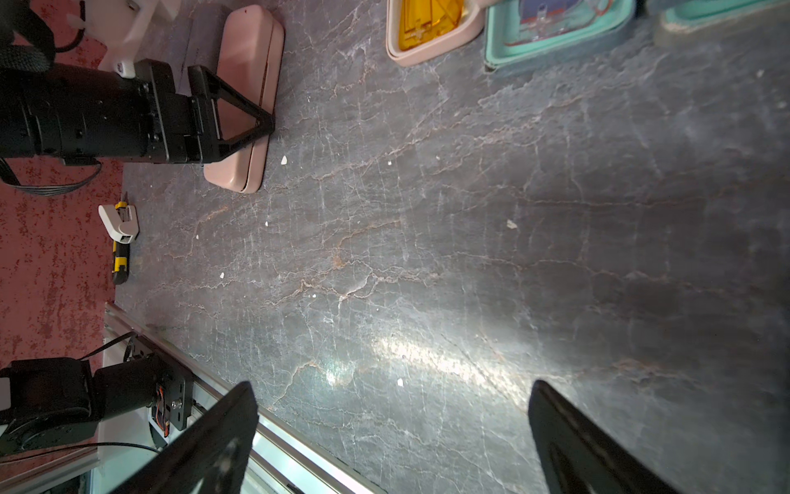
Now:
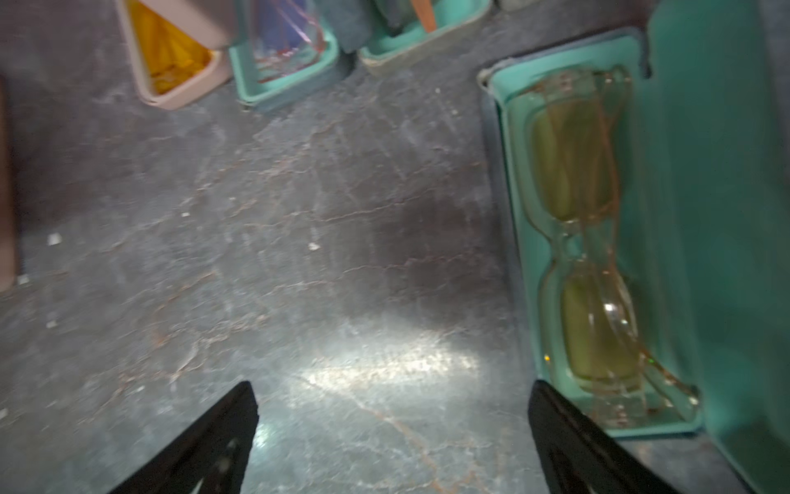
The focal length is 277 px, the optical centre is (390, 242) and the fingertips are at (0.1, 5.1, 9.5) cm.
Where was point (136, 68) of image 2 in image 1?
[389, 25]
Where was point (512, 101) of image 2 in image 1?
out of view
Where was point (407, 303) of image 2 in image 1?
[614, 320]
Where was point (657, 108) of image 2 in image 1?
out of view
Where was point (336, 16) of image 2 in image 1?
out of view
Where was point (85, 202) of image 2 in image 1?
[313, 136]
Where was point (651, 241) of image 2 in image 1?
out of view
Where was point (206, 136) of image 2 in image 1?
[429, 95]
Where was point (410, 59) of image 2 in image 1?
[733, 28]
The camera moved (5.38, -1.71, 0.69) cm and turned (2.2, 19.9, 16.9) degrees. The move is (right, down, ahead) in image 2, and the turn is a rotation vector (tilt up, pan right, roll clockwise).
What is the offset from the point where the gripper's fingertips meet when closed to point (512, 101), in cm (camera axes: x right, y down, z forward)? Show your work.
Match in image 1: out of view, so can't triangulate
Depth by eye ~ 13.0 cm
Right of the camera ~ 5.8 cm
Down from the camera ~ -6.2 cm
From the fingertips = (right, down, depth) - fingertips = (5.8, -6.2, 13.0) - (0.1, 5.1, 9.5) = (5.7, -11.3, 3.5) cm
Between the fingers? no
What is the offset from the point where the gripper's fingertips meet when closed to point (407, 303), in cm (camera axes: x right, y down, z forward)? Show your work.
Match in image 1: (614, 320)
Lens distortion: small
Corrected for the turn = (614, 320) rotated by (-2.2, -19.9, -16.9) degrees = (499, 272)
Disparity in x = 499 - 407 = 92 px
Pixels from centre = 499 - 390 = 109 px
Depth = (focal length * move right - pixels from centre * move ahead) / disparity = (277 * 5.38 - 109 * 0.69) / 92 = (1490.26 - 75.21) / 92 = 1415.05 / 92 = 15.4 cm
Right of the camera ~ 1.0 cm
Down from the camera ~ 3.1 cm
From the fingertips = (right, down, depth) - fingertips = (1.0, 3.1, 15.4) - (0.1, 5.1, 9.5) = (0.9, -2.0, 5.9) cm
Between the fingers? no
